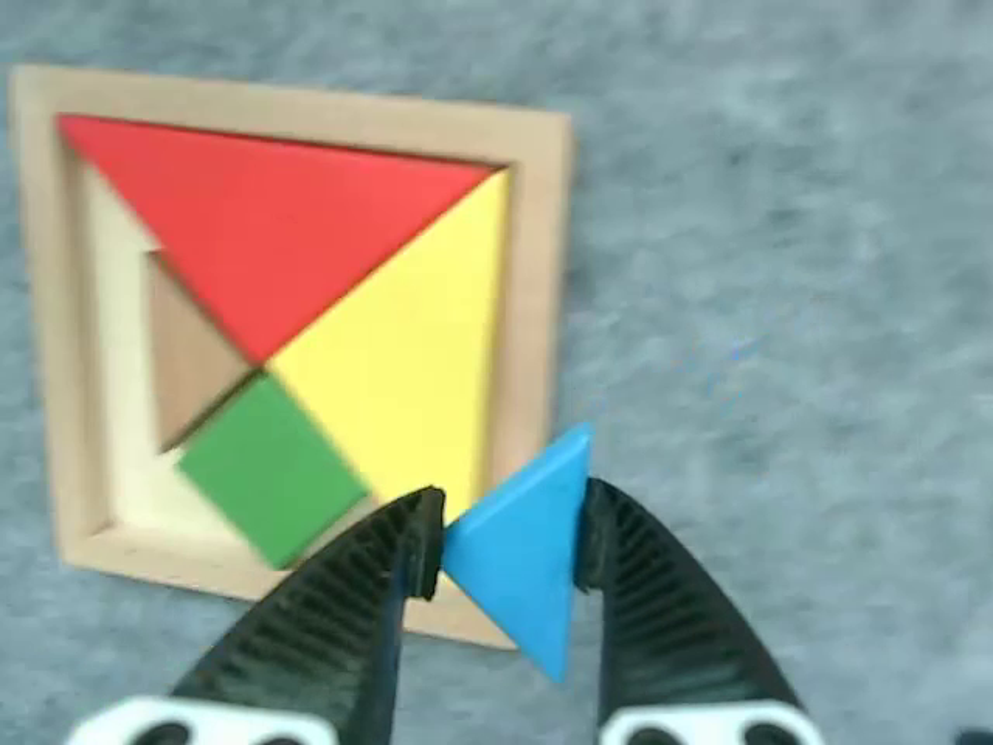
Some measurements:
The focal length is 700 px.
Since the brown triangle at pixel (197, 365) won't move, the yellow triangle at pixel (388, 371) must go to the left in the image to meet it.
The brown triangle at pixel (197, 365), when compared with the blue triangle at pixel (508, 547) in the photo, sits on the left.
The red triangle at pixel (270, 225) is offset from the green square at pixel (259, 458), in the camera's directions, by 0.007 m to the right, 0.050 m up and 0.012 m back.
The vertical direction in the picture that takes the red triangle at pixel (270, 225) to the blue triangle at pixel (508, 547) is down.
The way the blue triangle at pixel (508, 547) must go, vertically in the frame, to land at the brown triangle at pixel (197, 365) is up.
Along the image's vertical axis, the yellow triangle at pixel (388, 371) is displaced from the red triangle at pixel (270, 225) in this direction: down.
